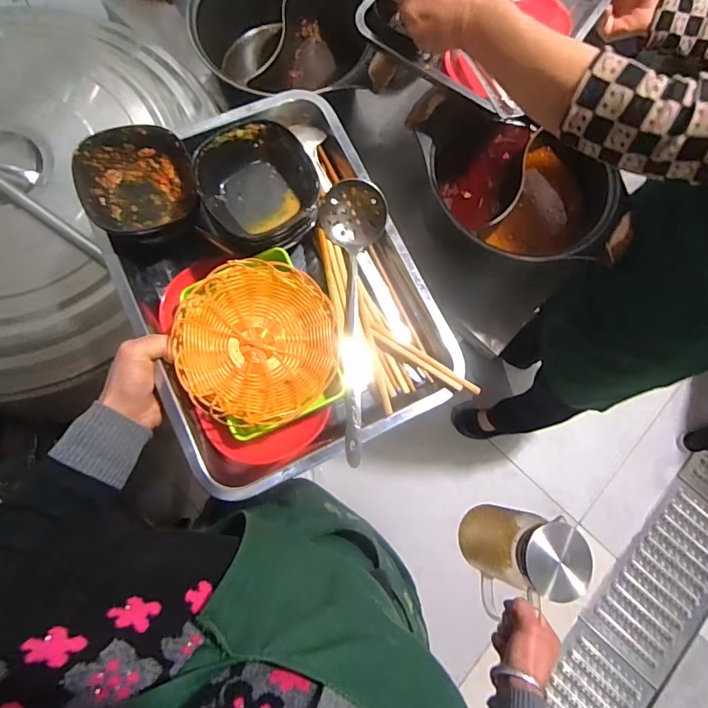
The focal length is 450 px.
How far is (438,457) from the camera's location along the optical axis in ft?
4.87

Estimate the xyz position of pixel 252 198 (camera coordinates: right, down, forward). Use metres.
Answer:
(-0.106, -0.162, 0.469)

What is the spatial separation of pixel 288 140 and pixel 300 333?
193 mm

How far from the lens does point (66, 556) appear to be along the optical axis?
40.0 centimetres

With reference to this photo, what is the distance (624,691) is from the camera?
1296 mm

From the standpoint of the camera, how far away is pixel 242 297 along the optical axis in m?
0.44

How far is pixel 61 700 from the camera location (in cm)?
19.1

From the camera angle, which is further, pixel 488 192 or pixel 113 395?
pixel 488 192

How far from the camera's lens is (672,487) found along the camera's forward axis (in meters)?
1.46

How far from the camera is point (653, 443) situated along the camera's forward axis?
4.825 ft

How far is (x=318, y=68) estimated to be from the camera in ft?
2.84

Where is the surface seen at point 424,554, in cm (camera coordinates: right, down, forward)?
(22.6, 64.1, 144.9)

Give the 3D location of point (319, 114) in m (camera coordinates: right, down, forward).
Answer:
(-0.040, -0.277, 0.520)

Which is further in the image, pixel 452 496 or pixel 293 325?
pixel 452 496

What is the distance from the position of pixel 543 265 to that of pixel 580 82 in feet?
1.08

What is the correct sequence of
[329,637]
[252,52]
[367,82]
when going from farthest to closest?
[252,52] → [367,82] → [329,637]

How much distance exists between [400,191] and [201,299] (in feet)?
1.66

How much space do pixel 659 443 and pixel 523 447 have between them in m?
0.45

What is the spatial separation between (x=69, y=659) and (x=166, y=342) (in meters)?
0.28

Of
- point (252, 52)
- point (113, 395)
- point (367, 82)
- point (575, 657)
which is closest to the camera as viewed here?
point (113, 395)

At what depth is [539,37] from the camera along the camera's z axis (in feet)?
1.48

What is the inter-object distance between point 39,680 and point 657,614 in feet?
5.55

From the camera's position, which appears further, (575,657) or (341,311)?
(575,657)
